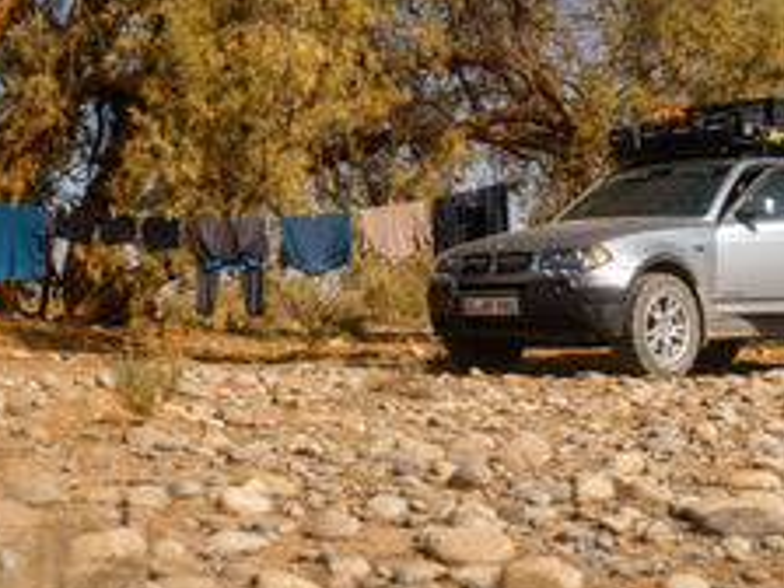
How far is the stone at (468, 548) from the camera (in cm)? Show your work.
Opposite edges: (422, 546), (515, 543)
Physical size ~ 33.5 cm
Apparent size = sqrt((515 - 422)**2 + (546 - 543)**2) = 93 px
Focal length ~ 1070 px
Depth = focal length * physical size / apparent size = 1070 * 33.5 / 93 = 385.4 cm
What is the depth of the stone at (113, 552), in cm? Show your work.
Opposite edges: (67, 558), (148, 542)
Physical size ~ 26.1 cm
Apparent size = sqrt((148 - 67)**2 + (558 - 542)**2) = 83 px
Depth = focal length * physical size / apparent size = 1070 * 26.1 / 83 = 336.5 cm
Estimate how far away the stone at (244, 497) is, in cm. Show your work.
Opposite edges: (217, 504), (272, 498)
Physical size ~ 22.3 cm
Apparent size = sqrt((272 - 217)**2 + (504 - 498)**2) = 55 px
Depth = focal length * physical size / apparent size = 1070 * 22.3 / 55 = 433.8 cm
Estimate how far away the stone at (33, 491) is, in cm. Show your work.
Opposite edges: (8, 494), (63, 491)
Physical size ~ 22.2 cm
Apparent size = sqrt((63 - 8)**2 + (494 - 491)**2) = 55 px
Depth = focal length * physical size / apparent size = 1070 * 22.2 / 55 = 431.9 cm
